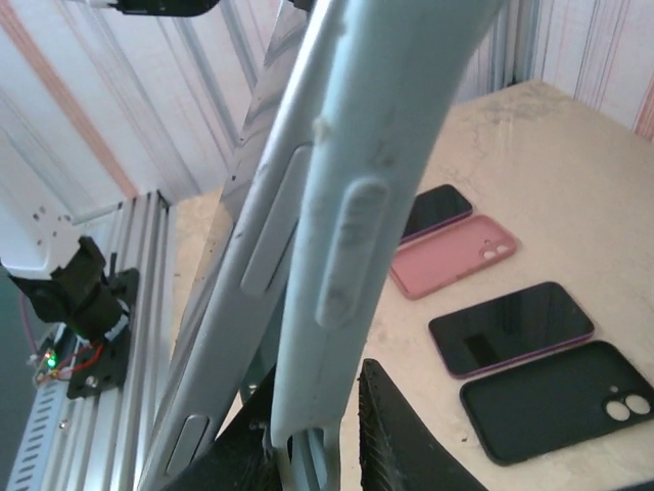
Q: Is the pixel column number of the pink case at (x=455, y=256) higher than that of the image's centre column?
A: yes
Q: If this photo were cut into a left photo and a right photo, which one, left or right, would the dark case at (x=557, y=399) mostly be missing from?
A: left
